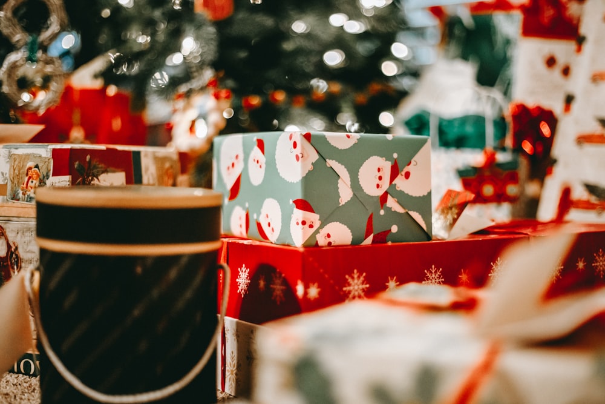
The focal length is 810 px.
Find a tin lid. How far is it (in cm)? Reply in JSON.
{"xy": [128, 220], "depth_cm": 69.9}
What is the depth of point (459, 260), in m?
0.94
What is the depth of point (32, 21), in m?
1.31
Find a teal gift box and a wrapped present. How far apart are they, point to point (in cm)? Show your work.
Teal gift box: at (325, 188), depth: about 88.2 cm
Wrapped present: at (333, 283), depth: about 85.1 cm
Gap across the image: about 10.0 cm
Depth gap = 88.2 - 85.1 = 3.1 cm
Total distance = sqrt(gap across the image^2 + depth gap^2) = sqrt(10.0^2 + 3.1^2) = 10.5 cm
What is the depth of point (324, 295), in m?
0.85
